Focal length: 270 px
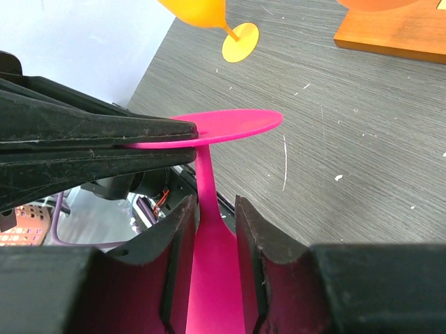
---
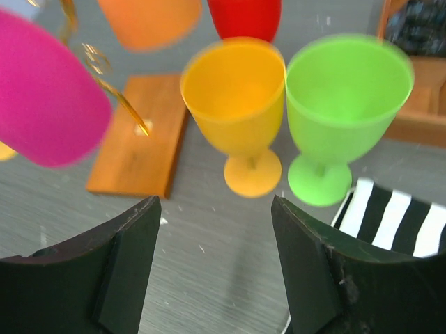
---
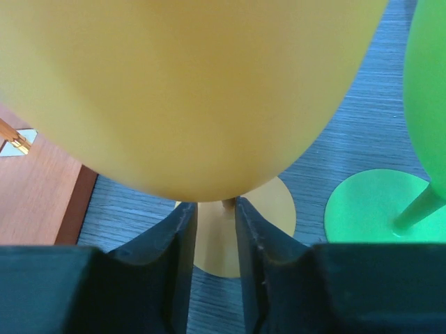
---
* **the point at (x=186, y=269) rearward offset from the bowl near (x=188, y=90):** 0.054m
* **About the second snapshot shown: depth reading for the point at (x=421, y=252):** 0.267m
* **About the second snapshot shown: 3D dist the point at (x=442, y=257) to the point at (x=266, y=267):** 0.278m
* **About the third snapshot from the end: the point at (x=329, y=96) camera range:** 0.356m
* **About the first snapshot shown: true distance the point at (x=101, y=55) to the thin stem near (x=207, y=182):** 0.624m
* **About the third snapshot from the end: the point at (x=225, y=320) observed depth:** 0.132m
